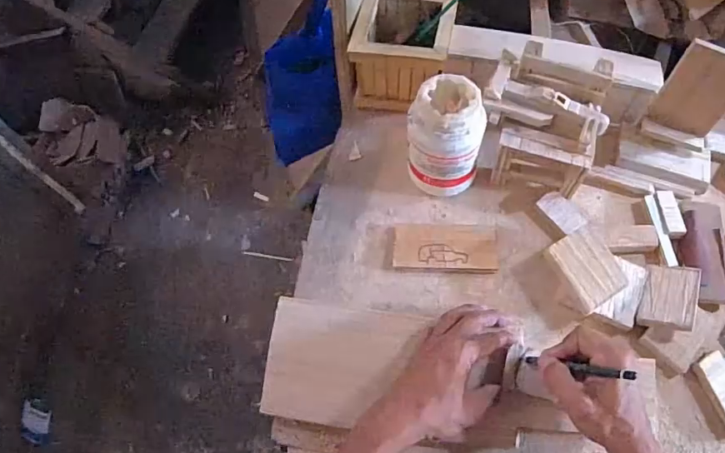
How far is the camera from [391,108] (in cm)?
62.0

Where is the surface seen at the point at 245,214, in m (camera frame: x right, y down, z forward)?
(-0.380, -0.043, 1.617)

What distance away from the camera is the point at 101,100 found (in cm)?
177.8

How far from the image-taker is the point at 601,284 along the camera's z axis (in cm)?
48.0

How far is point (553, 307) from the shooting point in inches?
20.28

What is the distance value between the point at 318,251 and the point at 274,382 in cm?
14.8

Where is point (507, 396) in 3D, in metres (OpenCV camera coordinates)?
(0.134, 0.164, 0.458)

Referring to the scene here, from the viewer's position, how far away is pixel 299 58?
0.72 m

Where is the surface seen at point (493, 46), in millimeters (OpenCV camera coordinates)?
(147, -220, 581)

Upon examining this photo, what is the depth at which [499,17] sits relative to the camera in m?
1.05

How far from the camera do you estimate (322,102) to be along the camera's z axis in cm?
75.8

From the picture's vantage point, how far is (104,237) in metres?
1.63

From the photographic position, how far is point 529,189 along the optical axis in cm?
56.9
